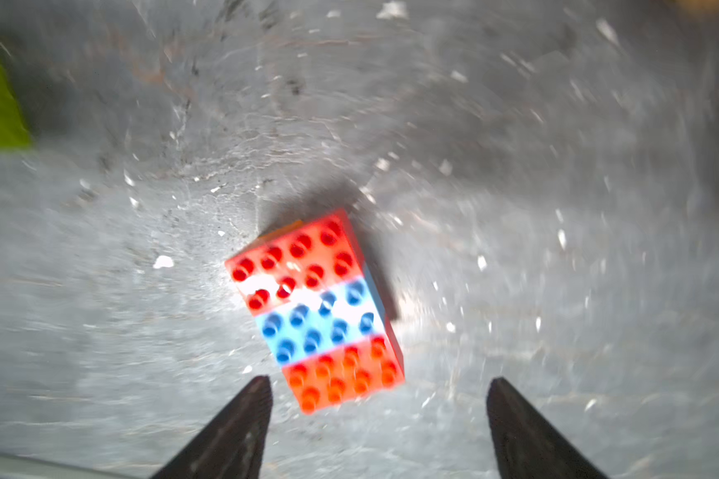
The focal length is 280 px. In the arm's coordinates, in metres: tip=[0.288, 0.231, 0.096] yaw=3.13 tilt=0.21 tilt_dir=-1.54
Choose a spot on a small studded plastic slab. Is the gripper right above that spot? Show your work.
Small studded plastic slab: at (317, 308)
Spot straight below the gripper: (387, 277)
Gap right in the image ≈ -0.035 m
Gap up in the image ≈ 0.000 m
Image right, in the arm's axes = (cos(yaw), sin(yaw)) = (cos(3.13), sin(3.13)) = (-1.000, 0.012)
Image up, in the arm's axes = (-sin(yaw), cos(yaw)) = (-0.012, -1.000)
Move = gap right * image right + gap up * image up = -0.035 * (-1.000, 0.012) + 0.000 * (-0.012, -1.000) = (0.035, 0.000) m
New position = tip + move = (0.288, 0.231) + (0.035, 0.000) = (0.323, 0.231) m
Length of the move = sqrt(0.035^2 + 0.000^2) = 0.035 m
Lined up (within 0.02 m)? 0.035 >= 0.02, so no
